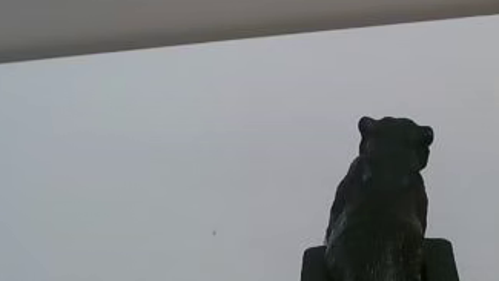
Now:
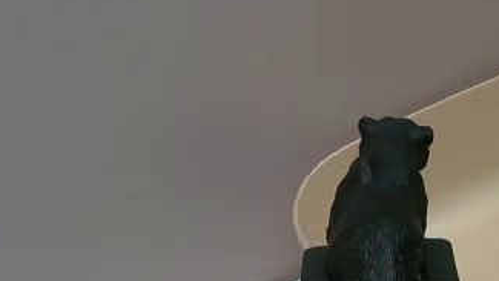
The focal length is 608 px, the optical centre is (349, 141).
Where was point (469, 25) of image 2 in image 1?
out of view
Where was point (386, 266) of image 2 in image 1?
moved
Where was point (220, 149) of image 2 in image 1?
out of view
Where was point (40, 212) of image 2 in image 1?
out of view
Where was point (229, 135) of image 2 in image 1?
out of view
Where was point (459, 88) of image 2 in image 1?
out of view
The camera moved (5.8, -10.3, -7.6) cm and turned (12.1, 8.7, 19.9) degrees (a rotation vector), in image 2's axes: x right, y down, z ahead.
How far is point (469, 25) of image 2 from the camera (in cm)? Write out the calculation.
Match in image 1: out of view, so can't triangulate
Estimated depth ≈ 33.7 cm
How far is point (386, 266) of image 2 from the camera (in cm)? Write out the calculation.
Match in image 1: it moved, so can't triangulate
Estimated depth ≈ 14.8 cm
